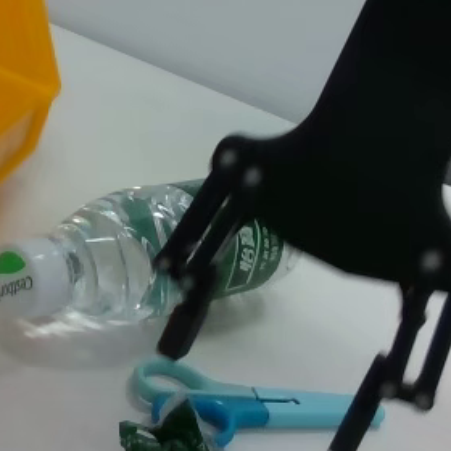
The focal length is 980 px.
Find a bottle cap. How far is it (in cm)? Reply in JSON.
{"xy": [29, 276], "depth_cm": 38.4}
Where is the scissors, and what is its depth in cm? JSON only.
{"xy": [231, 405], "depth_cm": 39.7}
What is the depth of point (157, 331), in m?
0.450
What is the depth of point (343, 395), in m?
0.441
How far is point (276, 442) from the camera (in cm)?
40.5
